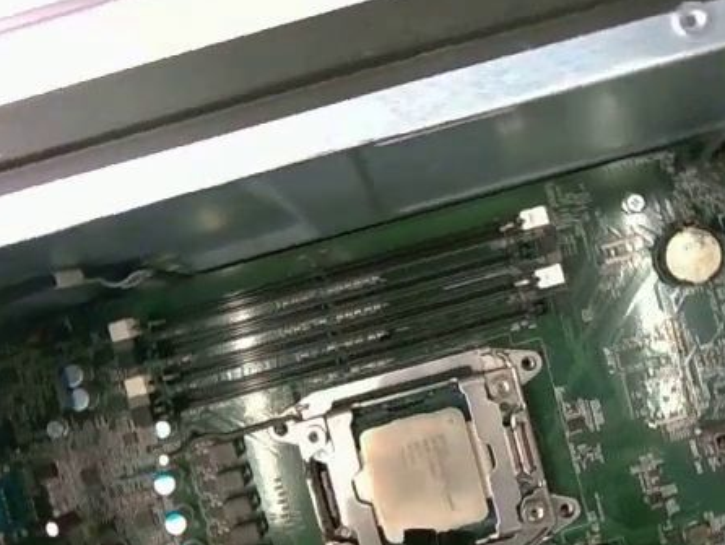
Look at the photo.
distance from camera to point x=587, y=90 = 9.2cm
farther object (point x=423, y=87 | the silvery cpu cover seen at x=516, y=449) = the silvery cpu cover seen at x=516, y=449
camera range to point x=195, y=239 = 19.9cm
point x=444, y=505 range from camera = 22.3cm
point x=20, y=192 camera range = 9.3cm
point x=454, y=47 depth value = 8.9cm
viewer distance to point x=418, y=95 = 8.9cm
